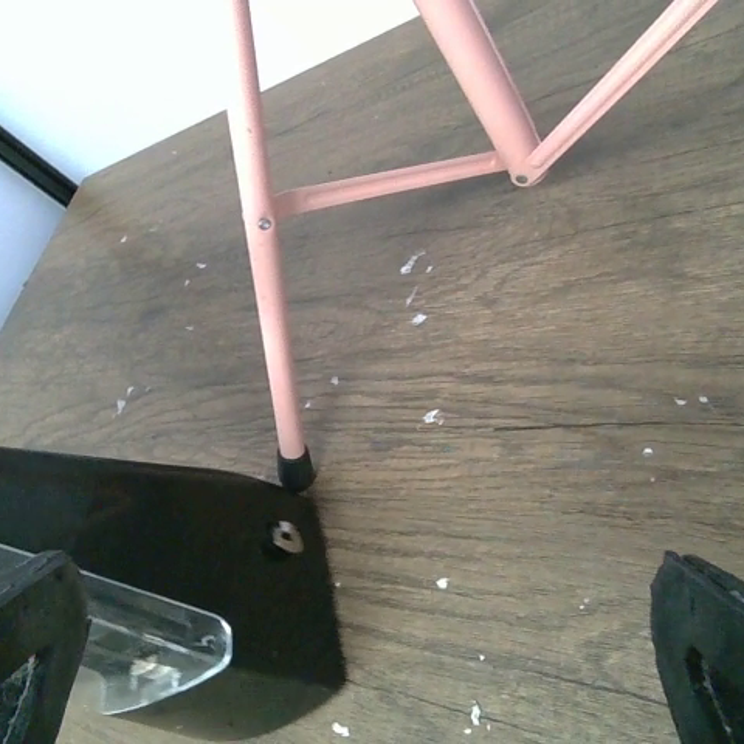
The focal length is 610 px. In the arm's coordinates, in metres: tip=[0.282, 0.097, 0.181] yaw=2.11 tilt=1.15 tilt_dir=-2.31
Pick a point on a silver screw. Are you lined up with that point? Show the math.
Silver screw: pixel (285, 535)
Spot straight below the gripper: (628, 707)
Gap right in the image ≈ -0.139 m
Gap up in the image ≈ 0.082 m
Image right, in the arm's axes = (cos(yaw), sin(yaw)) = (cos(2.11), sin(2.11)) = (-0.513, 0.858)
Image up, in the arm's axes = (-sin(yaw), cos(yaw)) = (-0.858, -0.513)
Move = gap right * image right + gap up * image up = -0.139 * (-0.513, 0.858) + 0.082 * (-0.858, -0.513) = (0.001, -0.161) m
New position = tip + move = (0.282, 0.097) + (0.001, -0.161) = (0.283, -0.064) m
Length of the move = sqrt(0.001^2 + (-0.161)^2) = 0.161 m
Lined up (within 0.02 m)? 0.161 >= 0.02, so no
